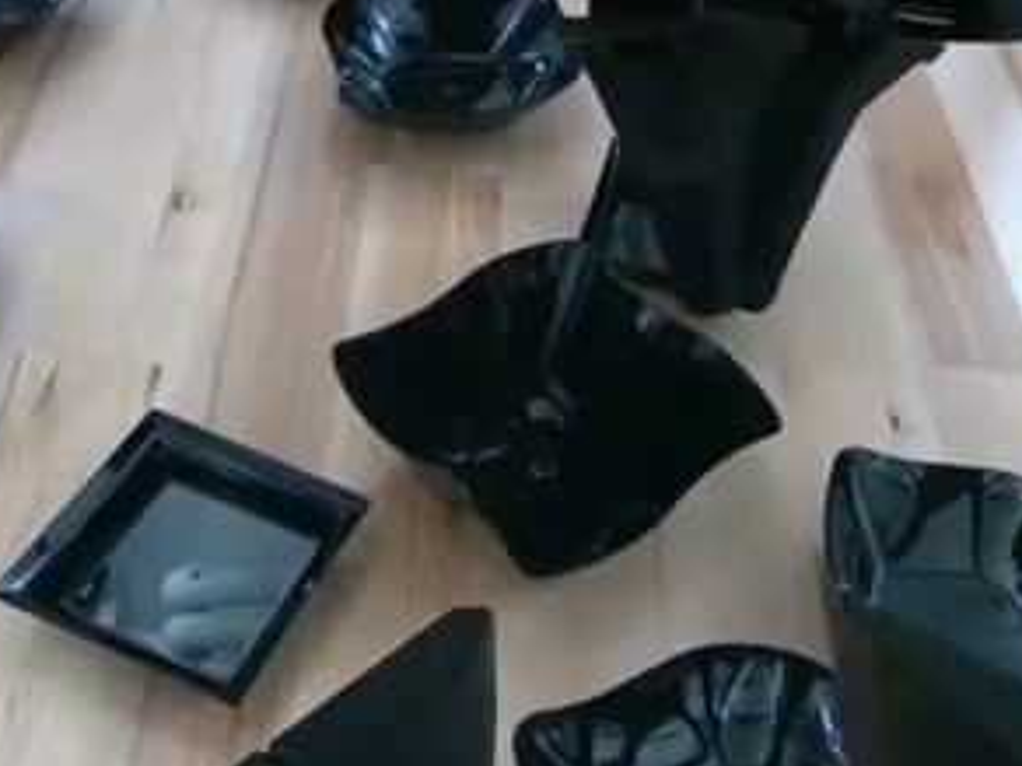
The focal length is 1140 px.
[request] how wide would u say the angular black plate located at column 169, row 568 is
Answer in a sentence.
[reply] My estimate is 0.062 m.
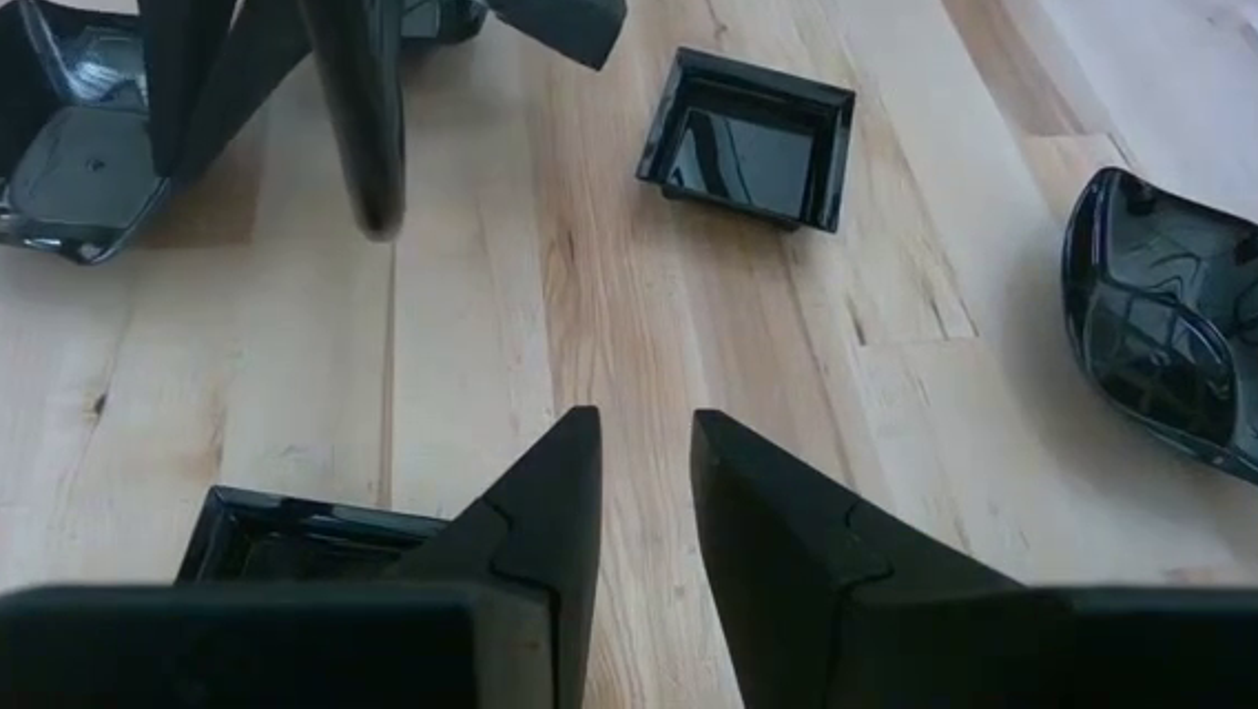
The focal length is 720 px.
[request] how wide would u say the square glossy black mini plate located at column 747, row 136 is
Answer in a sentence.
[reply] My estimate is 0.063 m.
